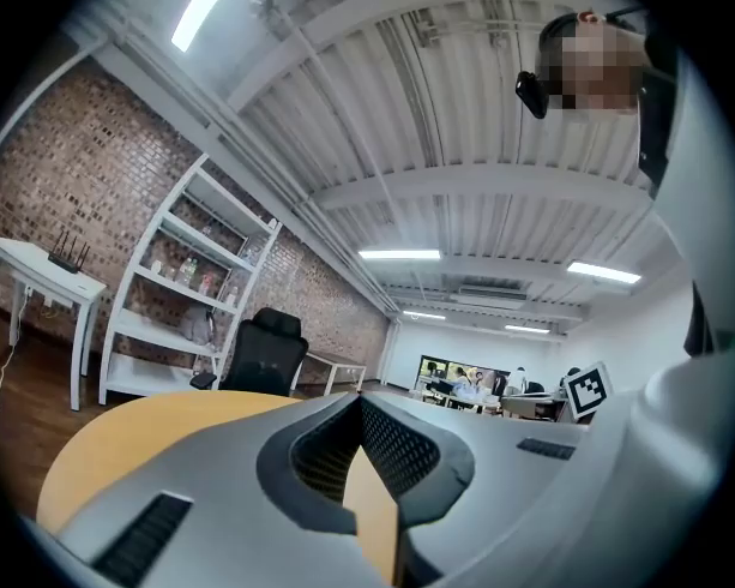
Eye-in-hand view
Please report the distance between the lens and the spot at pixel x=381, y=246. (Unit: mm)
3361 mm

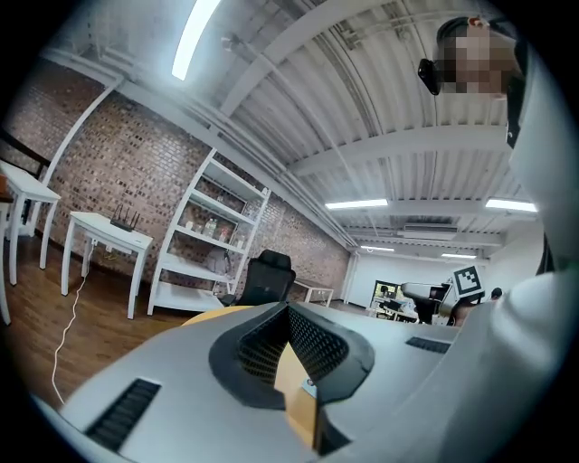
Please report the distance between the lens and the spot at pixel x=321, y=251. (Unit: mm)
4257 mm

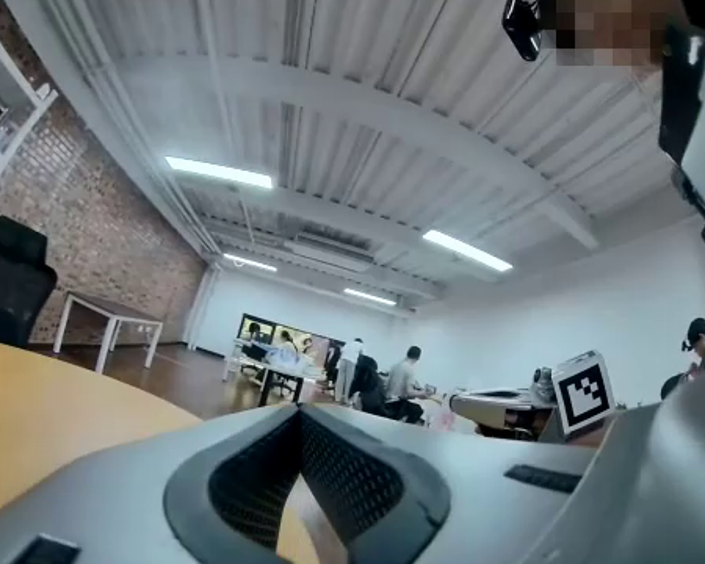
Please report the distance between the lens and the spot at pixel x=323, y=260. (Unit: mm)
4733 mm

